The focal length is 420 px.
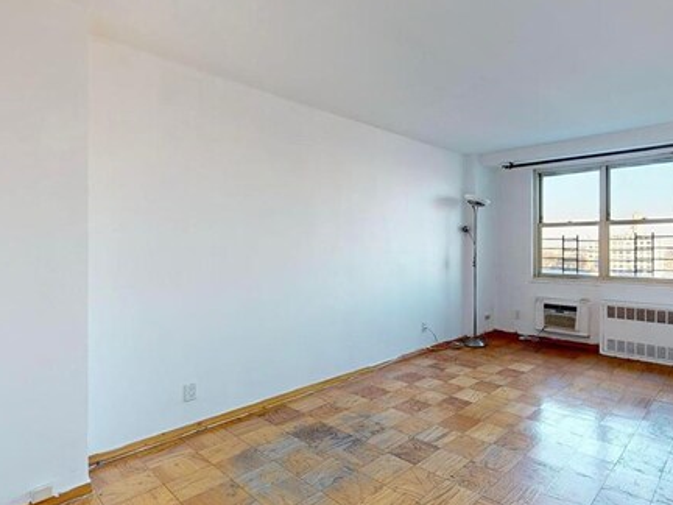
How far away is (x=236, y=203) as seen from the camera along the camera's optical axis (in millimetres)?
3127

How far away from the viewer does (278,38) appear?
242 cm

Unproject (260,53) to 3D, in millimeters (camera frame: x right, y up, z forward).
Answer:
(-450, 1225, 2629)

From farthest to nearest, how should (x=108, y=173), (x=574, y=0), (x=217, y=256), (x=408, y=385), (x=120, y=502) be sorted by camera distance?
(x=408, y=385)
(x=217, y=256)
(x=108, y=173)
(x=120, y=502)
(x=574, y=0)

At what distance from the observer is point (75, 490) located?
2217 mm

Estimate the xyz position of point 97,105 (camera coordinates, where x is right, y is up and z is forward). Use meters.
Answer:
(-1.34, 0.84, 2.53)

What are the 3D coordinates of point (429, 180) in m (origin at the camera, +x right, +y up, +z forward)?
(1.11, 0.85, 4.78)

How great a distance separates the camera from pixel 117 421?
104 inches

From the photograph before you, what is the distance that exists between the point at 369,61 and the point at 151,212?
5.47 ft

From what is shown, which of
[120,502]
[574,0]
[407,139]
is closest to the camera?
[574,0]

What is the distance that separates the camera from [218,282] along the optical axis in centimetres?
305

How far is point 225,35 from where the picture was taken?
243 cm

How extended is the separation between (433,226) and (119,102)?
3378mm

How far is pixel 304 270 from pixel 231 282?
2.19 ft

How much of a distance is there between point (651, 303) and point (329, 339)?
3.45 meters

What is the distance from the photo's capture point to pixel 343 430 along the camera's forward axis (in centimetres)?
282

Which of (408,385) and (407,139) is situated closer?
(408,385)

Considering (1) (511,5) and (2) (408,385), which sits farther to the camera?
(2) (408,385)

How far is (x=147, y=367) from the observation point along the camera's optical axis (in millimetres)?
2739

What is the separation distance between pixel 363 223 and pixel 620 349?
314 cm

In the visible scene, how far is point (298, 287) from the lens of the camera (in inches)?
138

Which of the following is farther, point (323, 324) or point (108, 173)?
point (323, 324)

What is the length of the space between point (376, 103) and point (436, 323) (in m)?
2.69
